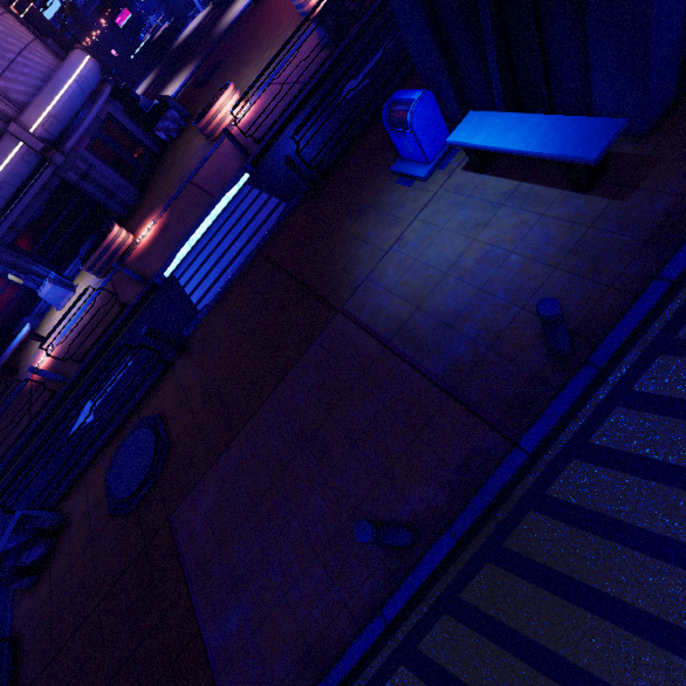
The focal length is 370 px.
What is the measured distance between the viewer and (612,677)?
3.14 meters

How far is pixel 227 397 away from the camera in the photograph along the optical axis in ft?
25.1

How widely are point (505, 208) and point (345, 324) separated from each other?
125 inches

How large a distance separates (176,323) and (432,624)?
9.58 m

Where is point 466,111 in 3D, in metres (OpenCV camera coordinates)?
(2.39, -4.44, 7.20)

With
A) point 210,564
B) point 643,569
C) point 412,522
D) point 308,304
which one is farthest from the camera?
point 308,304

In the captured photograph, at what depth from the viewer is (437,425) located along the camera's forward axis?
487 centimetres

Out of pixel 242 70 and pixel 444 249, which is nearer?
pixel 444 249

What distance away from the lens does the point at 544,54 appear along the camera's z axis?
5.25m

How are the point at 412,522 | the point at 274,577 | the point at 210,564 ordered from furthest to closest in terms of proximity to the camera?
the point at 210,564 → the point at 274,577 → the point at 412,522

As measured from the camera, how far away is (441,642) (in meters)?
3.95

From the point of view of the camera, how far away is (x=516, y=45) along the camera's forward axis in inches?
210

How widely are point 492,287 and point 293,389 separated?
12.1 feet

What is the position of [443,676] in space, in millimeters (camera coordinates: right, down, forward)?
(1049, 3479, 3815)

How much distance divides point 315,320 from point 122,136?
17.8 metres

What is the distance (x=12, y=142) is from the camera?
14.5m

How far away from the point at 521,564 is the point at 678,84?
256 inches

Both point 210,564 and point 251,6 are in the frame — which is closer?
point 210,564

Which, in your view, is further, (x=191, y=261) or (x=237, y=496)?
(x=191, y=261)

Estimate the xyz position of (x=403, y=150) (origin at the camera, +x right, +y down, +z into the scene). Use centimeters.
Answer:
(120, -379, 741)

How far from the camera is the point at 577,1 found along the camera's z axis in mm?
4447

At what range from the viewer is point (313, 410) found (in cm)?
620

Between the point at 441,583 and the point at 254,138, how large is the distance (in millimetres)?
13420
